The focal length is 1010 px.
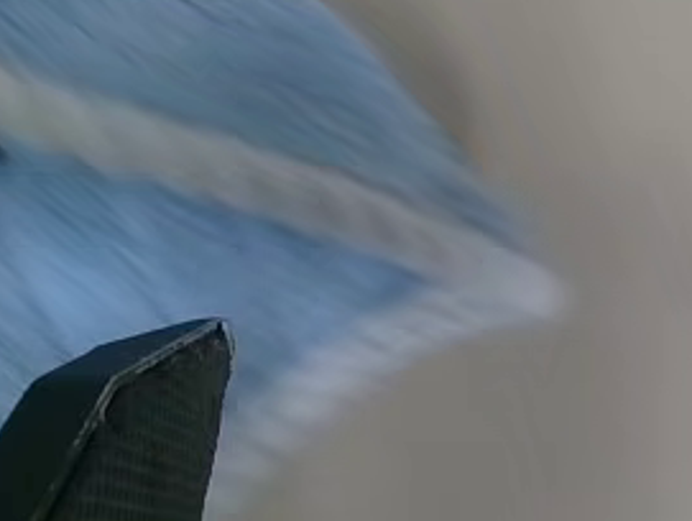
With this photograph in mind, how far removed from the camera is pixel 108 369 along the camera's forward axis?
8.2 cm

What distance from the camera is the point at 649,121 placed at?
0.16 meters

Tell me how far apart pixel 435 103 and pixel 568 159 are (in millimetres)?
26

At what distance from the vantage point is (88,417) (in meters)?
0.07

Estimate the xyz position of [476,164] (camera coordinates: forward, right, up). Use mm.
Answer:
(145, 19, 14)

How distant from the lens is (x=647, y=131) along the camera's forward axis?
0.16 m

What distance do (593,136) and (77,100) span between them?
3.09 inches

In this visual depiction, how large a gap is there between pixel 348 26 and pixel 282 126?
0.02m

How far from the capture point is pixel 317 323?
13.3cm

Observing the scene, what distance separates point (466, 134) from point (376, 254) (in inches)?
0.90

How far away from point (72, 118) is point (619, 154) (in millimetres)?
84

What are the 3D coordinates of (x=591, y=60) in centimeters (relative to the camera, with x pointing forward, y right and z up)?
(15.8, 3.9, 3.2)

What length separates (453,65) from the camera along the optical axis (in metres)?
0.14

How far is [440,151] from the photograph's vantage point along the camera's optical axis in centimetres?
14.2

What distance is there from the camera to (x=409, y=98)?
14.0cm

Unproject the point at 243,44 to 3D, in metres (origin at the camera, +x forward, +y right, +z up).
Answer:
(0.130, -0.012, 0.027)

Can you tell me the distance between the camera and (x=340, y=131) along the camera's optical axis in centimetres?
13.5
